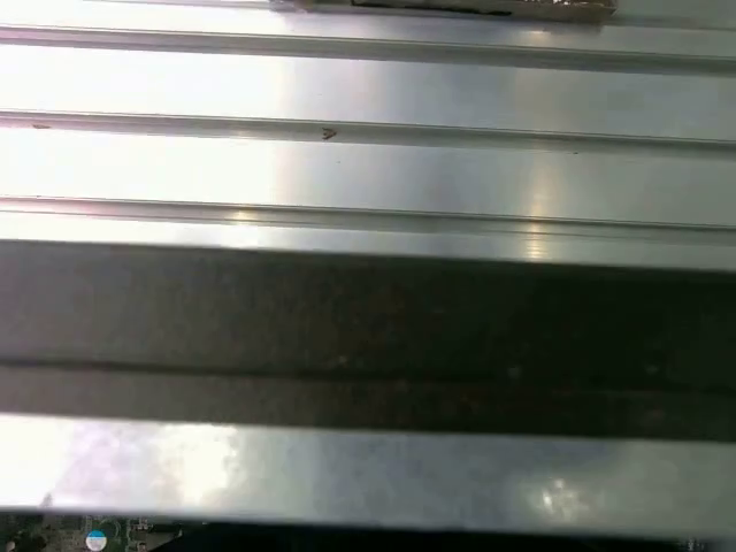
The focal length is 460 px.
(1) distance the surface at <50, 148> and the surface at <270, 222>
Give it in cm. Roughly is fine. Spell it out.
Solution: Eleven centimetres
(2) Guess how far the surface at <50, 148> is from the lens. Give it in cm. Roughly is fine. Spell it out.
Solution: Twenty-one centimetres
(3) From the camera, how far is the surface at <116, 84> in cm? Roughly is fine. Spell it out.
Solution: Twenty-one centimetres
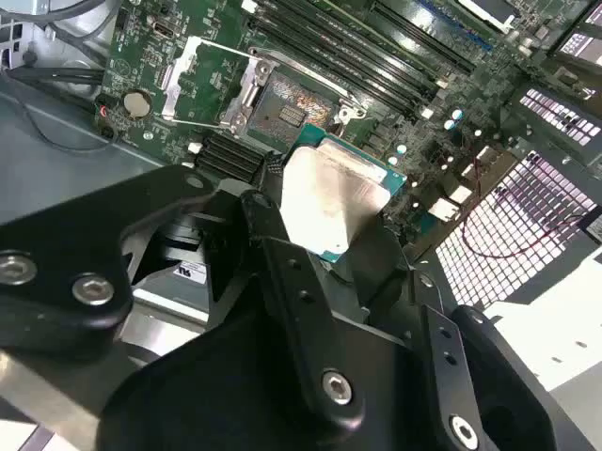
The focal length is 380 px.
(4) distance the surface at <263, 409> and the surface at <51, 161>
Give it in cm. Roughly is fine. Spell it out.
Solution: Twenty-eight centimetres
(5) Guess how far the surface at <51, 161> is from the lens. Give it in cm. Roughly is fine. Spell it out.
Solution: Twenty-seven centimetres
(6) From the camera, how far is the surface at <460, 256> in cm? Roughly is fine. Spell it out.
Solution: Thirty centimetres
